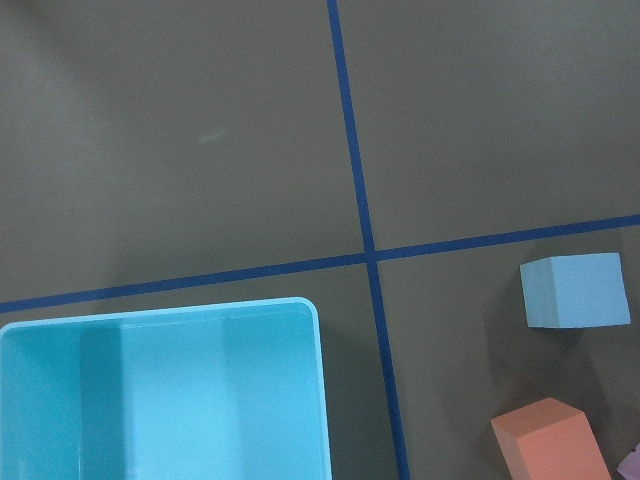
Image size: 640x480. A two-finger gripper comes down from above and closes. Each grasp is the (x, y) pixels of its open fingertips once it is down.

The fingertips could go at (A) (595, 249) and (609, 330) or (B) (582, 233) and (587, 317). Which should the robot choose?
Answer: A

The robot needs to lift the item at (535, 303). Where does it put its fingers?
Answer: [[561, 246], [580, 337]]

